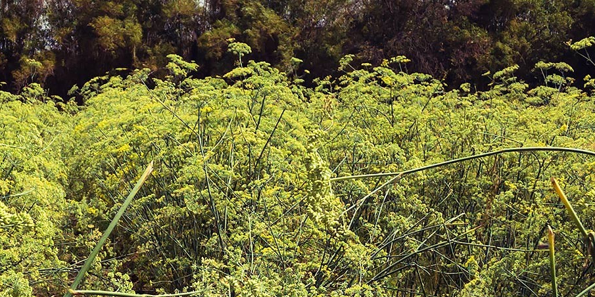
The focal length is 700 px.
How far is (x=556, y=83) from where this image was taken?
1294cm

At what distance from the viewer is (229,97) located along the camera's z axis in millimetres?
6094

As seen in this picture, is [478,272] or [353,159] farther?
[353,159]

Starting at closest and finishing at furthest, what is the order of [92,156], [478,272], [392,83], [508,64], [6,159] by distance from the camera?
[478,272]
[6,159]
[92,156]
[392,83]
[508,64]

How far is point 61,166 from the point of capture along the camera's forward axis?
5365 mm

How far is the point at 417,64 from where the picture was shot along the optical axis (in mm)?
19112

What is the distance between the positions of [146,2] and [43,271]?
61.7 feet

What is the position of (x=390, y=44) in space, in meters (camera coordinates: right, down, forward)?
(2.46, -2.78, 19.46)

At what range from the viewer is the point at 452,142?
6317mm

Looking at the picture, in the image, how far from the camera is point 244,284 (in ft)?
9.17

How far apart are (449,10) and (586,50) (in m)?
4.19

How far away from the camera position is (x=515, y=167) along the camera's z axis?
5392 mm

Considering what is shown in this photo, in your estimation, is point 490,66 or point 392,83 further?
point 490,66

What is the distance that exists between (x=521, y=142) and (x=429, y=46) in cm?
1423

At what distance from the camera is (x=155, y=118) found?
584cm

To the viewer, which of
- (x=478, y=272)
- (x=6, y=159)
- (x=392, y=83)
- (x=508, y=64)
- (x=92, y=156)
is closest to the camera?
(x=478, y=272)

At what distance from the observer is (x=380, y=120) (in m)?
6.65

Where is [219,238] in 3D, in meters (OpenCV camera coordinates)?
(-0.50, 0.58, 4.41)

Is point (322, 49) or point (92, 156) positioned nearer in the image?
point (92, 156)

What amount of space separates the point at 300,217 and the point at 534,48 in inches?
686

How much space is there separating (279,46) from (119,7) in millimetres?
5368

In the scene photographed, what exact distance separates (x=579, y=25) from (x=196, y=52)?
11000mm

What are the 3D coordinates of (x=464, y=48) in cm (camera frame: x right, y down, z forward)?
(444, -264, 1948)
